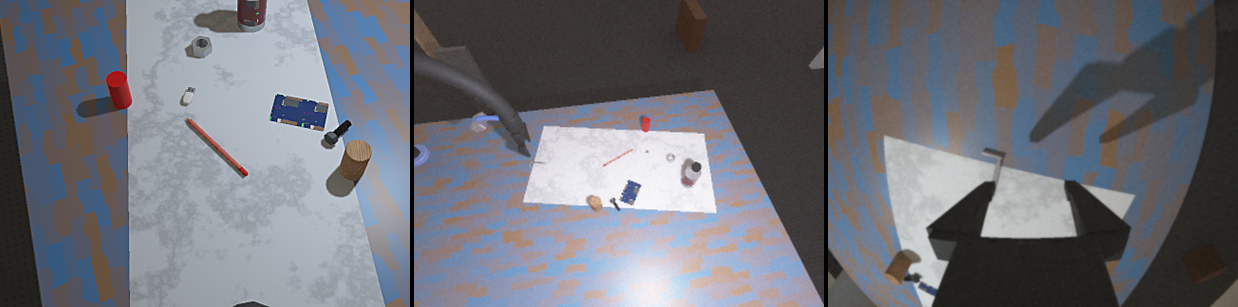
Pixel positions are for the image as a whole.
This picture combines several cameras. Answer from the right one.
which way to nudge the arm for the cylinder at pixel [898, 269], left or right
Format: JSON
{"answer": "left"}

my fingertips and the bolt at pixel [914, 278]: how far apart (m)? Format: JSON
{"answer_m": 0.356}

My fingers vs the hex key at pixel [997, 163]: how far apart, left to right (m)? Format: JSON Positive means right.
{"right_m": -0.035}

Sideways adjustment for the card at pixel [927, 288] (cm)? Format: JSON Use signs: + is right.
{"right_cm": -23.5}

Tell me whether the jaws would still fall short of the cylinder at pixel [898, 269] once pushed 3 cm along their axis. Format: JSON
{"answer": false}

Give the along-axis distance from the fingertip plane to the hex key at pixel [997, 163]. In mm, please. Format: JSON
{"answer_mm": 39}

